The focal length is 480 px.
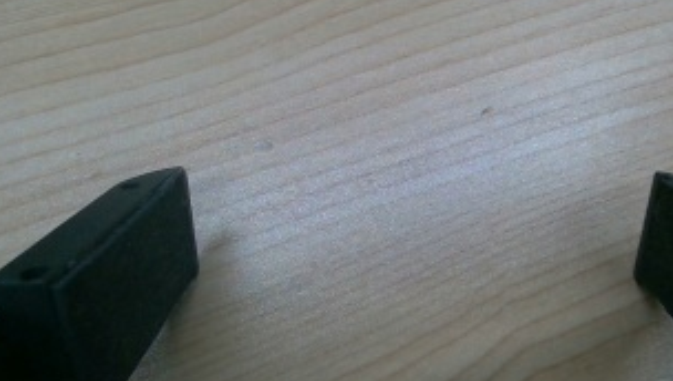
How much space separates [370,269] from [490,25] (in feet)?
0.24

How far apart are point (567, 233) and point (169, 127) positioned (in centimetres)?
9.6

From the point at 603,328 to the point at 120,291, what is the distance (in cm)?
9.0

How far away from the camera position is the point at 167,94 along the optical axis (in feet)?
0.40

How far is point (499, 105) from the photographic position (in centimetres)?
11.6

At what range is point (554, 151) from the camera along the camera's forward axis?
110mm

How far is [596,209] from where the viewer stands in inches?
4.10

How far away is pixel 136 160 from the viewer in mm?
116

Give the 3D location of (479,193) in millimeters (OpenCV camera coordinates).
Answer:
(32, 1, 107)

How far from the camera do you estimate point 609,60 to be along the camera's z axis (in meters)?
0.12

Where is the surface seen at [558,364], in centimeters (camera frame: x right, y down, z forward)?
(4.3, 3.4, 9.2)

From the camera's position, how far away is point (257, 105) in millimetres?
120

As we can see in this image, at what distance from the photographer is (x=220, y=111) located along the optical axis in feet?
0.39

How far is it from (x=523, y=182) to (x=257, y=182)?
0.06 meters

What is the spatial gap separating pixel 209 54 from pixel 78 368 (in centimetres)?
8.3

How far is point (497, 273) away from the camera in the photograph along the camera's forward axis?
0.10m

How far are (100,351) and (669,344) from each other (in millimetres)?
102

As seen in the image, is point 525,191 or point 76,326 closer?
point 76,326

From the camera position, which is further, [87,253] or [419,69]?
[419,69]

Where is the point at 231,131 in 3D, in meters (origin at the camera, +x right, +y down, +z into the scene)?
(-0.025, -0.014, 0.118)
